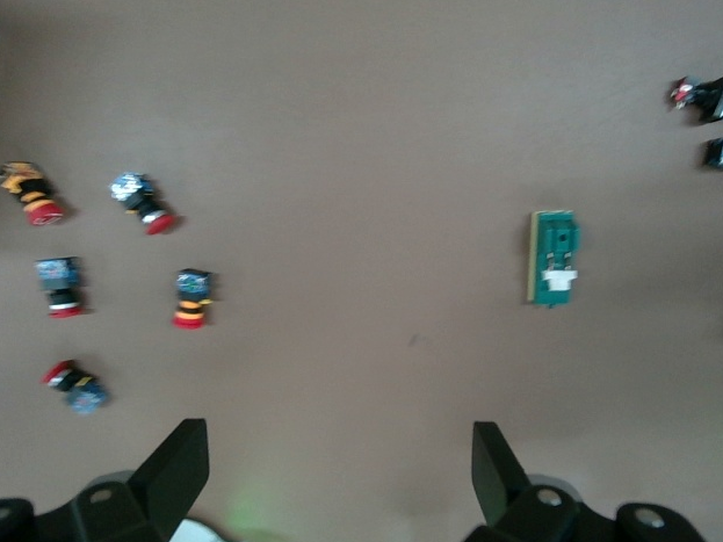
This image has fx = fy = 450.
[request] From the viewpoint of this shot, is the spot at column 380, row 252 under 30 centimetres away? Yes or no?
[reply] no
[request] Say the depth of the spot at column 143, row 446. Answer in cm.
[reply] 65.8 centimetres
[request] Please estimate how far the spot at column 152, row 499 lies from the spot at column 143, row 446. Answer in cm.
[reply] 63.8 centimetres
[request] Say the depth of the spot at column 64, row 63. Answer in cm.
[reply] 55.4 centimetres
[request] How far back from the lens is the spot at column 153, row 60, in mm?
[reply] 553 millimetres
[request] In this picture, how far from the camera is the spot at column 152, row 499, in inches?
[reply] 4.5 inches
